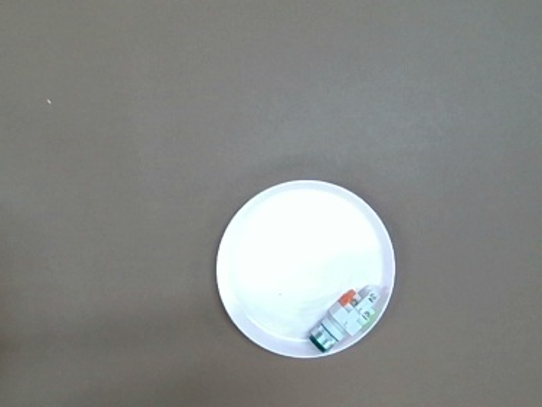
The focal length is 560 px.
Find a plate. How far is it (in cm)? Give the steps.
Position in the image: (292, 259)
Edges: (215, 269), (395, 269)
Size in the image = 395 - 215 = 180 px
True size ≈ 18.7 cm
Distance = focal length × true size / size in the image = 560 × 18.7 / 180 = 58.2 cm
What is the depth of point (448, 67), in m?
0.571
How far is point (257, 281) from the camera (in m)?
0.597
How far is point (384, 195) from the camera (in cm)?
58.7
